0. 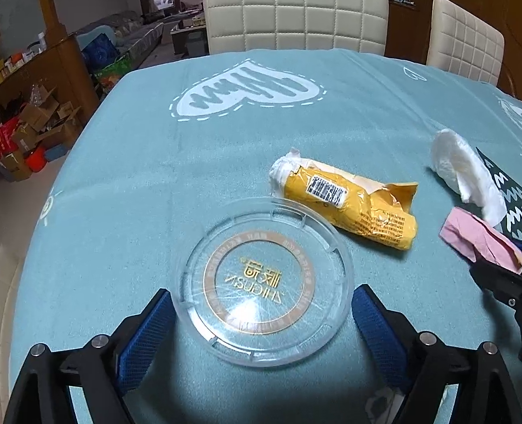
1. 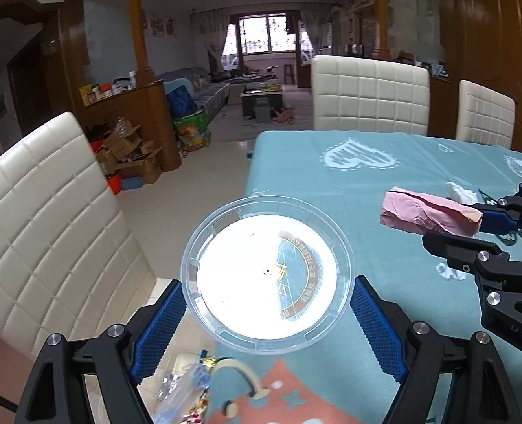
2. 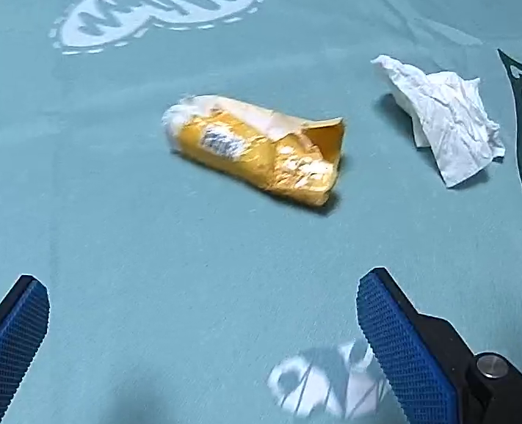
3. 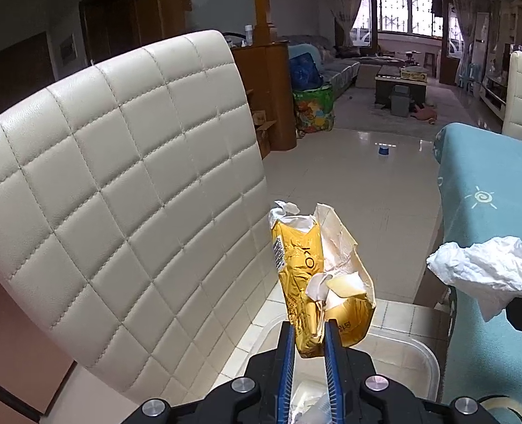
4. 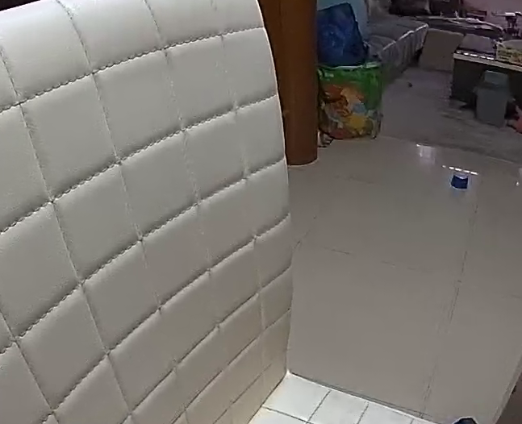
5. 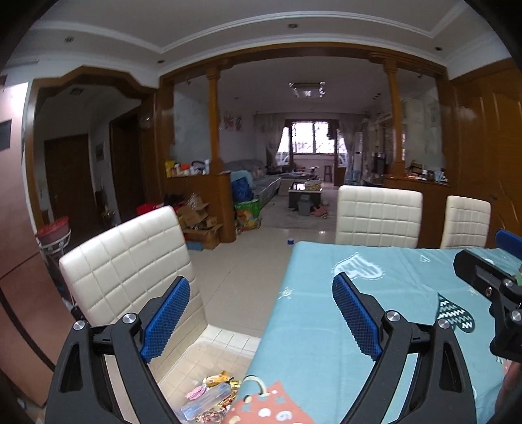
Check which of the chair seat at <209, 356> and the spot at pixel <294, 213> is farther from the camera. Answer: The spot at pixel <294, 213>
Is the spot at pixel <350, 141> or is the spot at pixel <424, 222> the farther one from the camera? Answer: The spot at pixel <350, 141>
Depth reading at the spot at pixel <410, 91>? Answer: 1.789 meters
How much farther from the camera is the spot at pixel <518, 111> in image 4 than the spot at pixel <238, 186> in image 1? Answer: 1.023 meters
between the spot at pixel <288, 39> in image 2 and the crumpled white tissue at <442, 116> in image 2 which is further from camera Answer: The spot at pixel <288, 39> in image 2
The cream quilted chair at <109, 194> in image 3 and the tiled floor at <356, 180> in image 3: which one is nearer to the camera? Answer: The cream quilted chair
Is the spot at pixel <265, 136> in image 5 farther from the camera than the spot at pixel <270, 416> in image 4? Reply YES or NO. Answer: YES
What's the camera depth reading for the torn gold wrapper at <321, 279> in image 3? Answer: 0.115 meters
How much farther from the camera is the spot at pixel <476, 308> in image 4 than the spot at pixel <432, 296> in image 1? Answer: 1.216 meters
